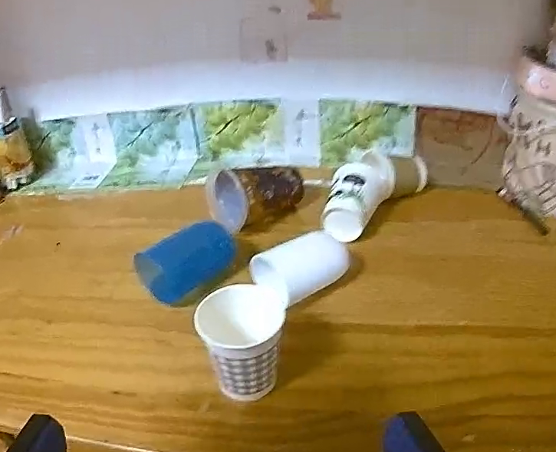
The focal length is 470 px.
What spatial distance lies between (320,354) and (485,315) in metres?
0.191

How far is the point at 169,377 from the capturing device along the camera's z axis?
421 mm

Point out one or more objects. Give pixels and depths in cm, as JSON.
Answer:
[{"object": "brown cup", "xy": [256, 196], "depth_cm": 58.7}, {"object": "plain white cup", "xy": [300, 267], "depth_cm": 47.7}, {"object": "blue cup", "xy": [185, 261], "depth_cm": 49.6}, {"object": "checked paper cup", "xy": [241, 340], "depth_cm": 38.9}, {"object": "printed white cup", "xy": [358, 196], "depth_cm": 57.7}]

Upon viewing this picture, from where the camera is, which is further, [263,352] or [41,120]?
[41,120]

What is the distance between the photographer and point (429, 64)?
68.5cm

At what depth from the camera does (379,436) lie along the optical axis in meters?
0.360

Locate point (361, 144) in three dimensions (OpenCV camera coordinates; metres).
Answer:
(0.139, -0.136, 0.774)

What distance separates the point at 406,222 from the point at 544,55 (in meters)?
0.351

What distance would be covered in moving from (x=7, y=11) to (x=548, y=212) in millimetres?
945

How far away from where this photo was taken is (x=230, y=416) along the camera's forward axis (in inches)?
15.09

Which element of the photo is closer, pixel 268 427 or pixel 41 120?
pixel 268 427

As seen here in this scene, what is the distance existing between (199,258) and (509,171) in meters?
0.523

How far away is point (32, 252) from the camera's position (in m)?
0.613

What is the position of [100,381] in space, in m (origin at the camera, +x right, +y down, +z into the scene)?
(-0.171, 0.148, 0.417)

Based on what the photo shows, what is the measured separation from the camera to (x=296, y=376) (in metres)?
0.418

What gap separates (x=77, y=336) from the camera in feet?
1.537

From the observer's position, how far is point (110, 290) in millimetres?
533

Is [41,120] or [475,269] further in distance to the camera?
[41,120]
